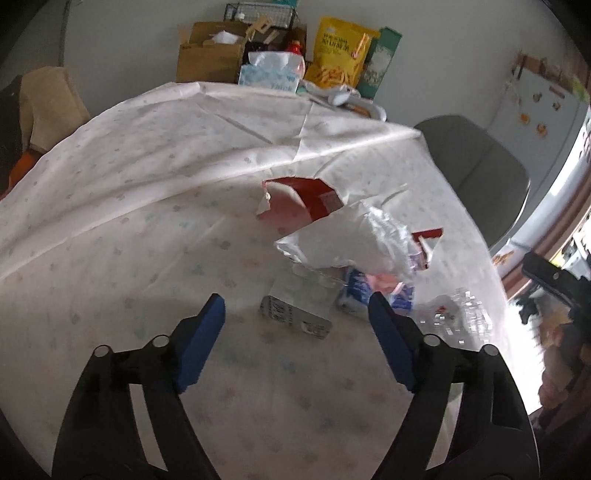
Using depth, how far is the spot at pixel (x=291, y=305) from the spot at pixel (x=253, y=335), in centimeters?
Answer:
2.9
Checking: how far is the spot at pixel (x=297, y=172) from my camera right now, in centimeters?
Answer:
24.2
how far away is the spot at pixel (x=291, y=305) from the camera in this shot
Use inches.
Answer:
5.1
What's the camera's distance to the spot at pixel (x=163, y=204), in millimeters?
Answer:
165
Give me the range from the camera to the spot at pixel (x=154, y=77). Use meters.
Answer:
0.741
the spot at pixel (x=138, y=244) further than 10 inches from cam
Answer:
no
